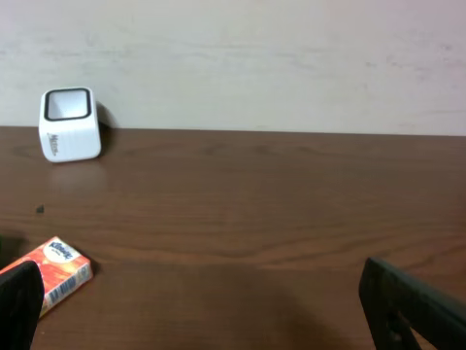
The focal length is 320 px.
How much lateral travel brings the tool tip in line with the orange packet near (62,263) in cm? Use signs: + is right. -12.1
How far in front of the end effector tip, along its axis, is the orange packet near (62,263) in cm? 14.9
